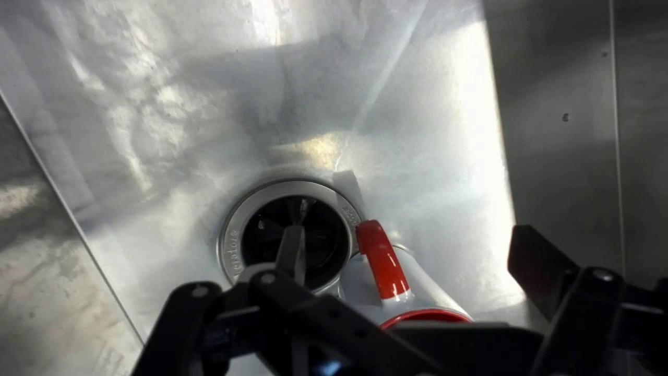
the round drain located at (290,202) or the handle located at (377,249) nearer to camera the handle
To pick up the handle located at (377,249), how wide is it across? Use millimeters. approx. 17 mm
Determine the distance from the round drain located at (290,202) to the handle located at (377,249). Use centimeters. approx. 9.3 cm
